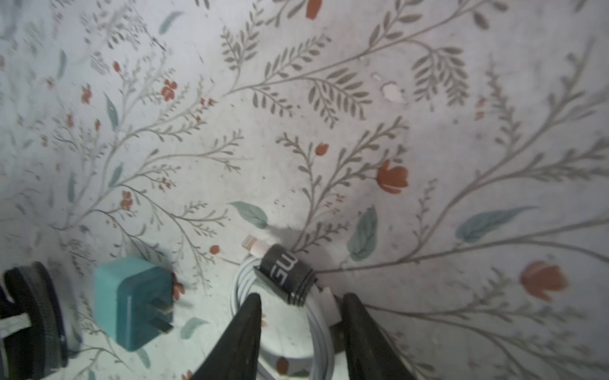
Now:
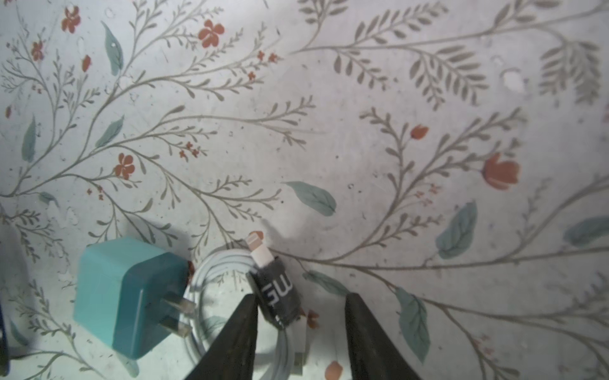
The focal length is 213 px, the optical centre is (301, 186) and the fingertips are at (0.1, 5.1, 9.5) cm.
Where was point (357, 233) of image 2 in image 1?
[286, 242]
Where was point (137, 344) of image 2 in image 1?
[131, 340]
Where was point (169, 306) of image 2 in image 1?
[155, 310]
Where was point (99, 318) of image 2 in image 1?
[106, 320]
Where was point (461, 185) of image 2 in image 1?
[361, 193]
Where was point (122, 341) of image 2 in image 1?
[122, 338]
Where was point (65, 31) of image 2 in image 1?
[84, 103]
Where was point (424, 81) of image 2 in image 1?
[320, 104]
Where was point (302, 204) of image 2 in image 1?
[243, 220]
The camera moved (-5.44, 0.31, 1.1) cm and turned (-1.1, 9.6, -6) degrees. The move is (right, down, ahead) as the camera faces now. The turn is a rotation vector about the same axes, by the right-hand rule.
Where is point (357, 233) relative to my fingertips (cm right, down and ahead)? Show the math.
In image 1: (286, 242)
Lens distortion: small
Without the rotation = (286, 242) rotated by (1.1, -9.6, 6) degrees = (244, 235)
Shift in x = 244 - 357 = -113 px
Pixels from centre = 244 - 301 = -57 px
Depth = (focal length · move right - pixels from centre · move ahead) / shift = (213 · (-5.44) - (-57) · 1.1) / (-113) = (-1158.72 - (-62.7)) / (-113) = -1096.02 / (-113) = 9.7 cm
Right of the camera ≈ 2.6 cm
Down from the camera ≈ 2.0 cm
From the fingertips = (right, down, depth) - fingertips = (2.6, 2.0, 9.7) - (0.1, 5.1, 9.5) = (2.5, -3.1, 0.2) cm
If I closed now, would that point be between the fingertips? no
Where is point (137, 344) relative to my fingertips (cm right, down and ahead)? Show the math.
In image 1: (131, 340)
Lens distortion: small
Without the rotation = (131, 340) rotated by (1.1, -9.6, 6) degrees = (47, 337)
Shift in x = 47 - 137 = -90 px
Pixels from centre = 47 - 301 = -254 px
Depth = (focal length · move right - pixels from centre · move ahead) / shift = (213 · (-5.44) - (-254) · 1.1) / (-90) = (-1158.72 - (-279.4)) / (-90) = -879.32 / (-90) = 9.8 cm
Right of the camera ≈ -7.6 cm
Down from the camera ≈ 6.8 cm
From the fingertips = (right, down, depth) - fingertips = (-7.6, 6.8, 9.8) - (0.1, 5.1, 9.5) = (-7.7, 1.7, 0.3) cm
If I closed now, would that point be between the fingertips? no
